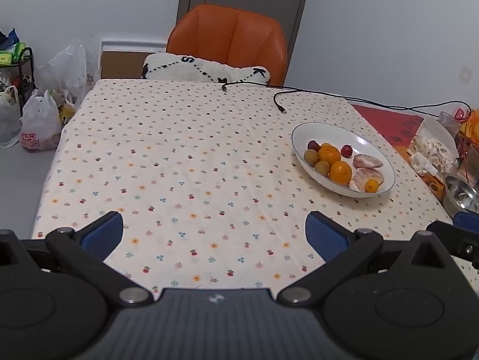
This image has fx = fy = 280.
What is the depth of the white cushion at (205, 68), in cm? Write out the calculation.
True size ≈ 48.0 cm
Edge pixels: (144, 65), (269, 72)
Size in pixels = √((269 - 144)² + (72 - 65)²) = 125 px
Depth = focal length × true size / size in pixels = 280 × 48.0 / 125 = 107.5 cm
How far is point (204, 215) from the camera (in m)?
0.34
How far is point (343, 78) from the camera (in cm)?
146.9
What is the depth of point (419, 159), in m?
0.53
